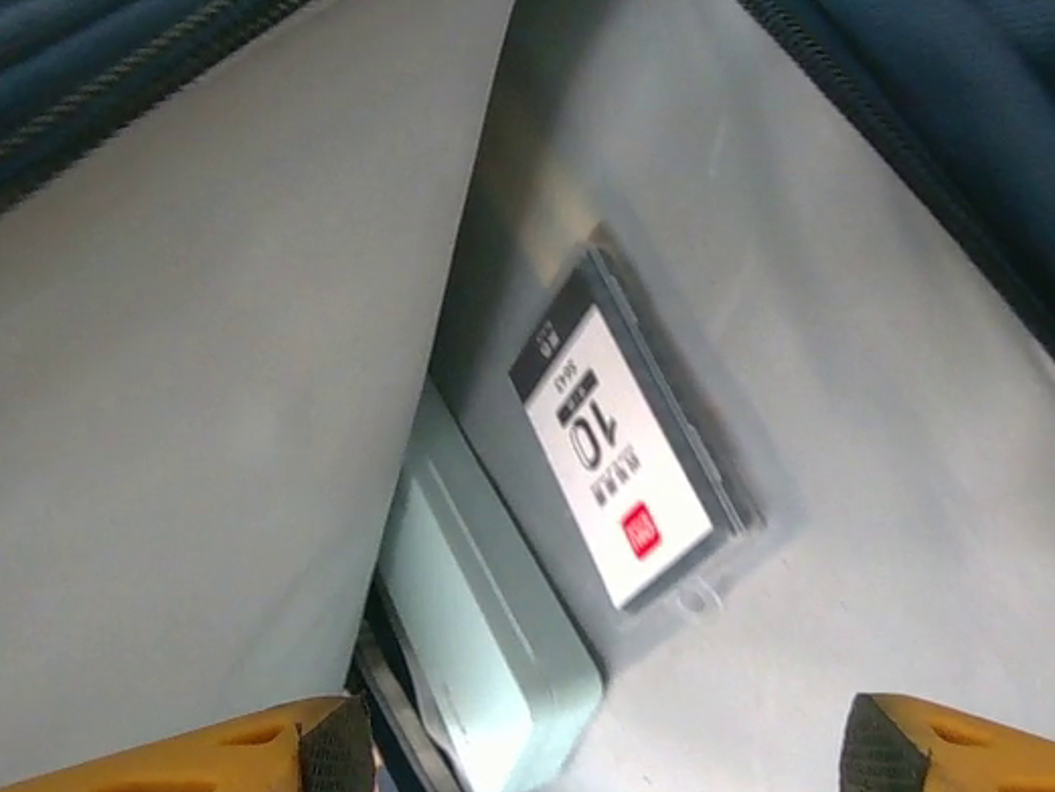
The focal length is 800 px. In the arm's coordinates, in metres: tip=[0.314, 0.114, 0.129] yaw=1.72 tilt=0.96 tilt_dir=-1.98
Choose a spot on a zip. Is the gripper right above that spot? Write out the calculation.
Zip: pixel (841, 86)
Where the gripper would land: (969, 621)
Error right in the picture ≈ -0.010 m
Error up in the picture ≈ 0.096 m
Picture right, in the arm's axes = (cos(yaw), sin(yaw)) = (cos(1.72), sin(1.72)) = (-0.149, 0.989)
Picture up, in the arm's axes = (-sin(yaw), cos(yaw)) = (-0.989, -0.149)
Move = error right × picture right + error up × picture up = -0.010 × (-0.149, 0.989) + 0.096 × (-0.989, -0.149) = (-0.093, -0.024) m
Goal = tip + move = (0.314, 0.114) + (-0.093, -0.024) = (0.221, 0.090) m
Length of the move = √((-0.093)² + (-0.024)²) = 0.096 m
Lined up (within 0.02 m)? 0.096 ≥ 0.02, so no
